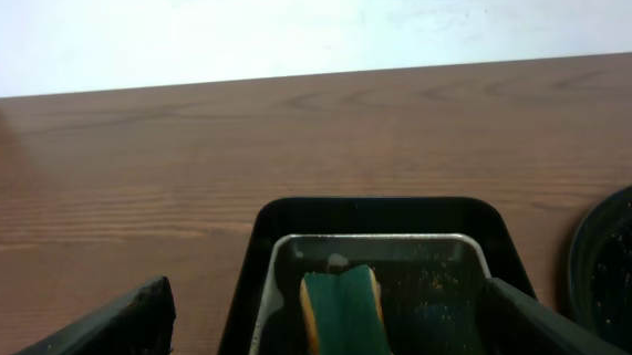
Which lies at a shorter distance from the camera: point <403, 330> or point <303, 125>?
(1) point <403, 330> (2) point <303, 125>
(1)

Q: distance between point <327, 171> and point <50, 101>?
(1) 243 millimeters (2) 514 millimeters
(2)

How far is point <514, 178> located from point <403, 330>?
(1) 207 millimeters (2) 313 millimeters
(1)

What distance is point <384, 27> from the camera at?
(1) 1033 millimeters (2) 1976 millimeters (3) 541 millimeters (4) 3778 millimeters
(3)

